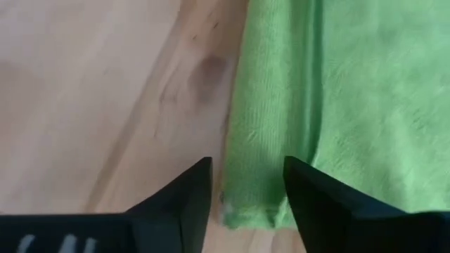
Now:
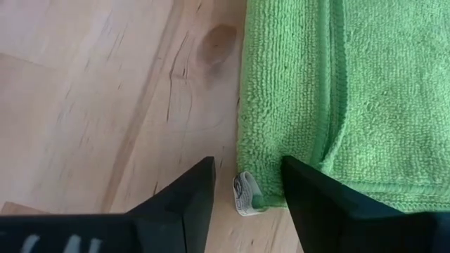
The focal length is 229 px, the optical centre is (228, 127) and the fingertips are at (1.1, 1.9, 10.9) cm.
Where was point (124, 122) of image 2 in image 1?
[115, 133]
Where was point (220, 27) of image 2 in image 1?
[211, 59]
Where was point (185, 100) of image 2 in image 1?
[174, 120]
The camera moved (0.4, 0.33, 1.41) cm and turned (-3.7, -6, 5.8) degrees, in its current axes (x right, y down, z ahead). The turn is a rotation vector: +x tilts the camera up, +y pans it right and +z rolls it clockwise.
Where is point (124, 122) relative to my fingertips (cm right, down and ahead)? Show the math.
In image 1: (115, 133)
Lens distortion: small
Without the rotation = (115, 133) rotated by (3.7, 6, -5.8) degrees = (144, 128)
Disparity in x = 144 - 124 = 20 px
Pixels from centre = 144 - 228 = -84 px
Depth = (focal length * move right - pixels from centre * move ahead) / disparity = (229 * 0.4 - (-84) * 1.41) / 20 = (91.6 - (-118.44)) / 20 = 210.04 / 20 = 10.5 cm
Right of the camera = (x - centre x) * depth / focal length = (124 - 228) * 10.5 / 229 = -4.8 cm
Down from the camera = (y - centre y) * depth / focal length = (122 - 127) * 10.5 / 229 = -0.2 cm
Offset = (right, down, depth) - fingertips = (-4.8, -0.2, 10.5) - (1.1, 1.9, 10.9) = (-5.9, -2.1, -0.4) cm
Would the fingertips close on that exact spot? no
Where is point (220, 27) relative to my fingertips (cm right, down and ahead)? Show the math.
In image 1: (211, 59)
Lens distortion: small
Without the rotation = (211, 59) rotated by (3.7, 6, -5.8) degrees = (227, 44)
Disparity in y = 44 - 27 = 17 px
Pixels from centre = 44 - 127 = -83 px
Depth = (focal length * move down - pixels from centre * move ahead) / disparity = (229 * 0.33 - (-83) * 1.41) / 17 = (75.57 - (-117.03)) / 17 = 192.6 / 17 = 11.3 cm
Right of the camera = (x - centre x) * depth / focal length = (220 - 228) * 11.3 / 229 = -0.4 cm
Down from the camera = (y - centre y) * depth / focal length = (27 - 127) * 11.3 / 229 = -4.9 cm
Offset = (right, down, depth) - fingertips = (-0.4, -4.9, 11.3) - (1.1, 1.9, 10.9) = (-1.5, -6.8, 0.4) cm
Would the fingertips close on that exact spot? no
